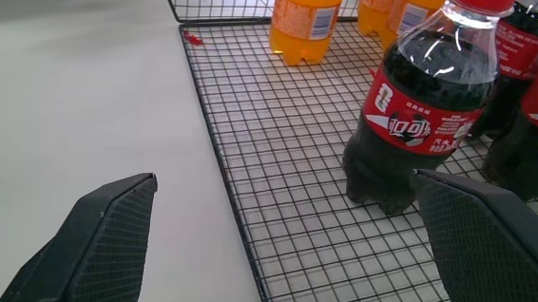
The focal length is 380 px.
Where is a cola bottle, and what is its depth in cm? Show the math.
Pixel: (424, 98)
Opposite edges: (382, 59), (486, 106)
Size in pixels = √((486 − 382)² + (106 − 59)²) = 114 px
Actual size ≈ 5.9 cm
Depth = focal length × actual size ÷ size in pixels = 380 × 5.9 ÷ 114 = 19.7 cm
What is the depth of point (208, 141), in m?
0.289
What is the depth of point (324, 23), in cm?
34.0
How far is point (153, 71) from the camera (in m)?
0.343
